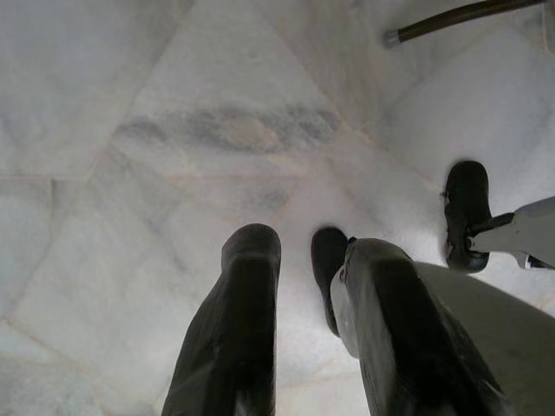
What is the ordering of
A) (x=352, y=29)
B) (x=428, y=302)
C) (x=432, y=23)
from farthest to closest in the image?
1. (x=352, y=29)
2. (x=432, y=23)
3. (x=428, y=302)

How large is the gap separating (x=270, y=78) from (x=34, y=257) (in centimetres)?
51.9

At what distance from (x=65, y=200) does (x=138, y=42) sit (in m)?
0.30

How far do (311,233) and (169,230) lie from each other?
246 millimetres

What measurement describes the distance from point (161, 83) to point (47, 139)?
8.70 inches

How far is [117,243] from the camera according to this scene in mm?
626

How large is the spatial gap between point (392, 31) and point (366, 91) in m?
0.10

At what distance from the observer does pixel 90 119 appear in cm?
60.4

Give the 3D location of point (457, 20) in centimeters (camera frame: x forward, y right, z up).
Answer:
(49.4, 25.4, 26.4)

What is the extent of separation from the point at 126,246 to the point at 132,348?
7.35 inches

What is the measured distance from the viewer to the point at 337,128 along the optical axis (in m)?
0.60

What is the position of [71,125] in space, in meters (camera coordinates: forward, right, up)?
(0.605, -0.352, 0.141)

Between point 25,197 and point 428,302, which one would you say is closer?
point 428,302

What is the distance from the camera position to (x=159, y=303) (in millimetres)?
634

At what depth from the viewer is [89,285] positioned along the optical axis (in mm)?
633

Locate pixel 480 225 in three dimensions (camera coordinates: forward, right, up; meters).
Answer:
(0.526, 0.303, -0.026)

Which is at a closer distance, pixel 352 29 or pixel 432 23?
pixel 432 23

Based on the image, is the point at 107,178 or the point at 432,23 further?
the point at 107,178

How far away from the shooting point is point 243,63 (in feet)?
1.93

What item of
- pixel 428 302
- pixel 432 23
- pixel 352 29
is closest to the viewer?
pixel 428 302

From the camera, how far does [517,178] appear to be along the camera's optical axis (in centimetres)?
60.2

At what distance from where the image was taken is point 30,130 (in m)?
0.61

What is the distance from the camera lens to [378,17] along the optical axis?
1.899 ft
